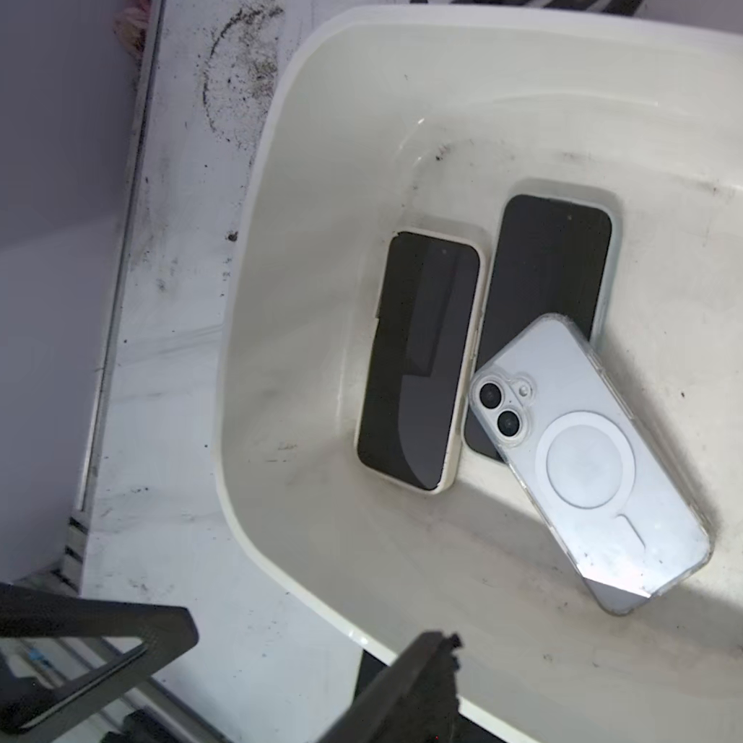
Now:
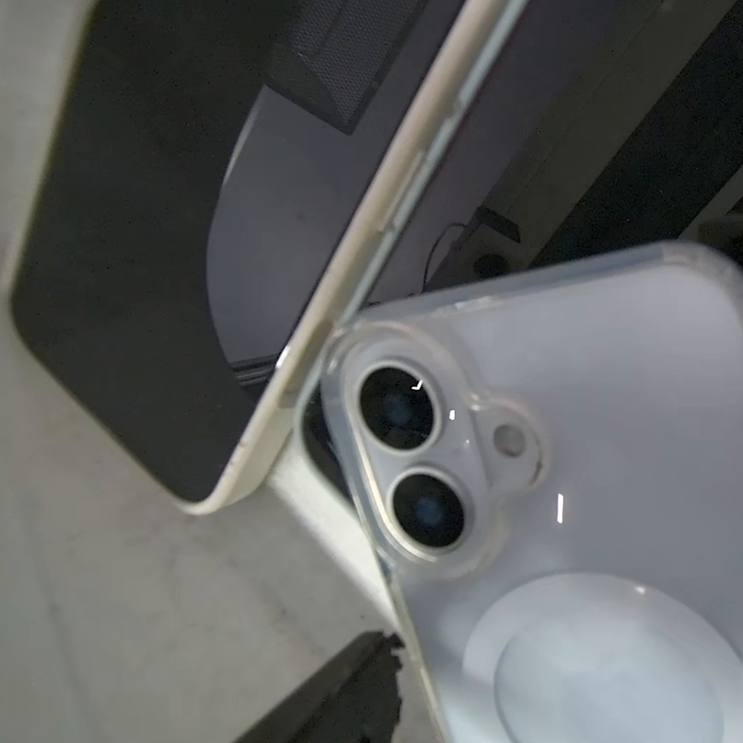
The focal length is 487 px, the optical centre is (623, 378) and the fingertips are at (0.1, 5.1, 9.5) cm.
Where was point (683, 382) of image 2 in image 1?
[568, 356]
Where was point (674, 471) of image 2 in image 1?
[577, 382]
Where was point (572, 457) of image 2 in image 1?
[543, 386]
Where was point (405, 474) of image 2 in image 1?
[499, 413]
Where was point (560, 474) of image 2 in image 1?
[542, 393]
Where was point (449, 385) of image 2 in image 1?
[502, 381]
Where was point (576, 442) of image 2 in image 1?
[543, 381]
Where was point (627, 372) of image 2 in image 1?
[555, 361]
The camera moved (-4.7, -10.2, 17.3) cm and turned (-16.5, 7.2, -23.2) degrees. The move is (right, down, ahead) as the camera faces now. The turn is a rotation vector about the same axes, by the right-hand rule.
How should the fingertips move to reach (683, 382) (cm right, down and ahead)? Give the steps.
Same point in image 1: (568, 356)
Lens distortion: small
With the camera's turn undone = (568, 356) rotated by (16.5, -7.2, 23.2) degrees = (545, 176)
Disparity in y = 176 − 382 = -206 px
Pixels from centre = 176 − 378 = -202 px
Depth = (focal length × move down − pixels from centre × move ahead) / disparity = (487 × (-10.2) − (-202) × 17.3) / (-206) = (-4967.4 − (-3494.6)) / (-206) = -1472.8 / (-206) = 7.1 cm
Right of the camera = (x − centre x) × depth / focal length = (683 − 623) × 7.1 / 487 = 0.9 cm
Down from the camera = (y − centre y) × depth / focal length = (382 − 378) × 7.1 / 487 = 0.1 cm
Offset = (right, down, depth) − fingertips = (0.9, 0.1, 7.1) − (0.1, 5.1, 9.5) = (0.8, -5.0, -2.4) cm
Between the fingers? no
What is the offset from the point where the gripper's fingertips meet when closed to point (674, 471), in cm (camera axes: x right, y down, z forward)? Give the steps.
Same point in image 1: (577, 382)
Lens distortion: small
With the camera's turn undone = (577, 382) rotated by (16.5, -7.2, 23.2) degrees = (544, 207)
Disparity in y = 207 − 471 = -264 px
Pixels from centre = 207 − 378 = -171 px
Depth = (focal length × move down − pixels from centre × move ahead) / disparity = (487 × (-10.2) − (-171) × 17.3) / (-264) = (-4967.4 − (-2958.3)) / (-264) = -2009.1 / (-264) = 7.6 cm
Right of the camera = (x − centre x) × depth / focal length = (674 − 623) × 7.6 / 487 = 0.8 cm
Down from the camera = (y − centre y) × depth / focal length = (471 − 378) × 7.6 / 487 = 1.5 cm
Offset = (right, down, depth) − fingertips = (0.8, 1.5, 7.6) − (0.1, 5.1, 9.5) = (0.7, -3.6, -1.9) cm
Between the fingers? no
